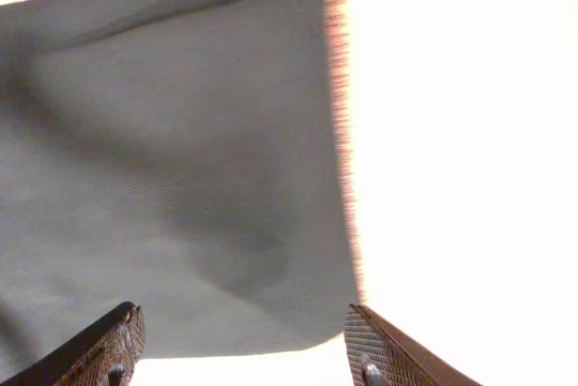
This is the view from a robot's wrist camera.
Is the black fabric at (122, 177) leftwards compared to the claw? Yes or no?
Yes

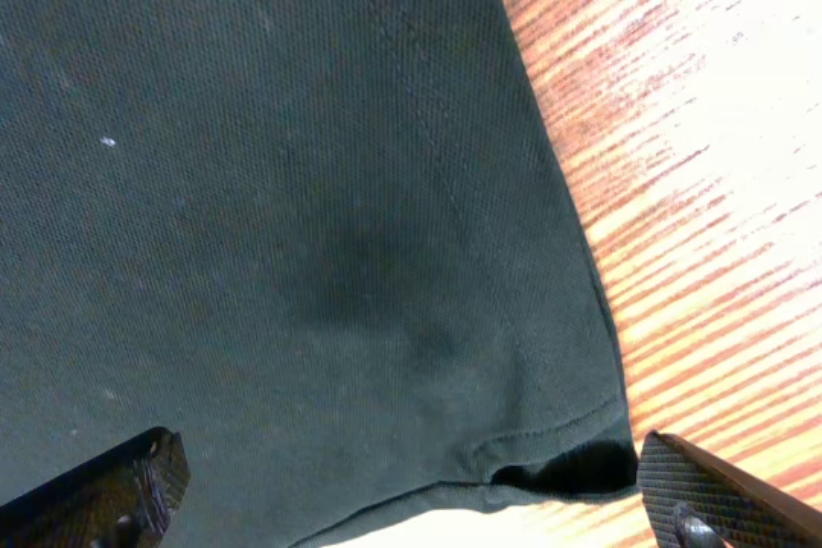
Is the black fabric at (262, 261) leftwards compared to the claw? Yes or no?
Yes

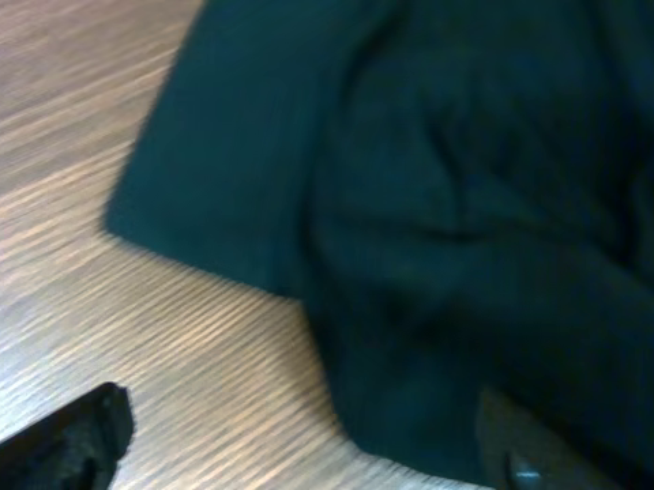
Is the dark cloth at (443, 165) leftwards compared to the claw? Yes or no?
No

